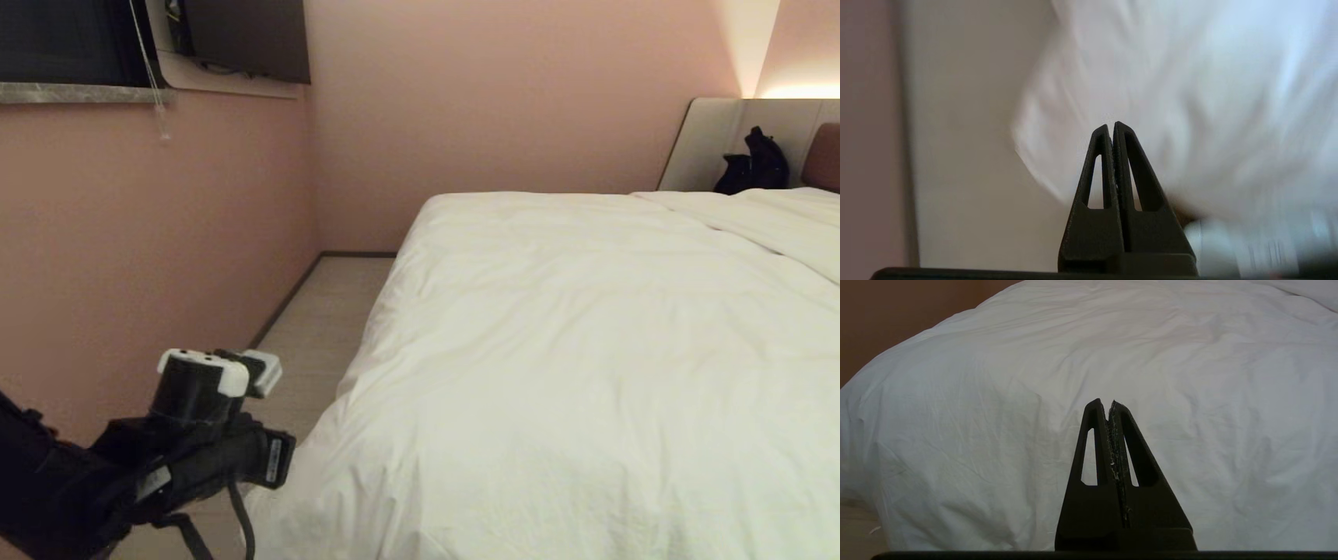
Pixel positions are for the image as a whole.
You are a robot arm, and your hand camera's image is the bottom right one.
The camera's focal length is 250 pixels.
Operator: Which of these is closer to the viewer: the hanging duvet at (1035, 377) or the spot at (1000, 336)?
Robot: The hanging duvet at (1035, 377), by the look of it.
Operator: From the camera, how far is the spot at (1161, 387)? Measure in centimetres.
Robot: The depth is 40.2 centimetres.
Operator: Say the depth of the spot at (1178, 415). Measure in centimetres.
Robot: The camera is 38.4 centimetres from the spot at (1178, 415).
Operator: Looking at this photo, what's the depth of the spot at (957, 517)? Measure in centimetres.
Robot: It's 40.8 centimetres away.
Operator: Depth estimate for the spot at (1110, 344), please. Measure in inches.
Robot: Close to 18.9 inches.
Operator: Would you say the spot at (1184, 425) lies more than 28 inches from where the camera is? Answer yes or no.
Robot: no
